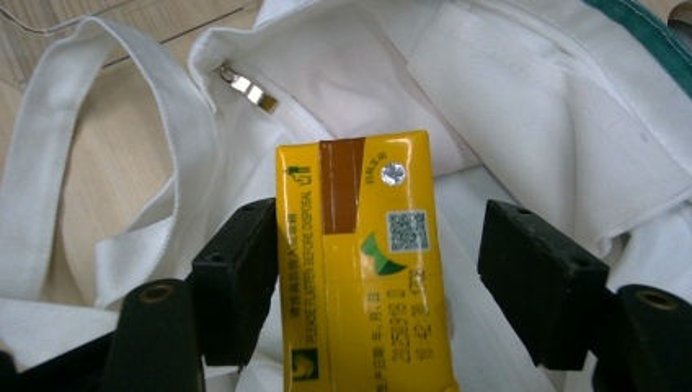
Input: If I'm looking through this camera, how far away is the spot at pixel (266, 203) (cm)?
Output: 9.1
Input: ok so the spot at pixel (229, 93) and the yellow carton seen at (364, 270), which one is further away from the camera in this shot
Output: spot at pixel (229, 93)
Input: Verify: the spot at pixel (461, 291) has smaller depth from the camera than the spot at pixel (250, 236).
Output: no
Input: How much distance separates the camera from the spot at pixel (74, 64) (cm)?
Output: 18.9
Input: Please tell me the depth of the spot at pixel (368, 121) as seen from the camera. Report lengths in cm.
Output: 18.3
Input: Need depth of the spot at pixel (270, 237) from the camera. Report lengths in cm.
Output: 8.4
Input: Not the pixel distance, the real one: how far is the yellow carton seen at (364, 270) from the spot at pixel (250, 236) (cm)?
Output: 3.6
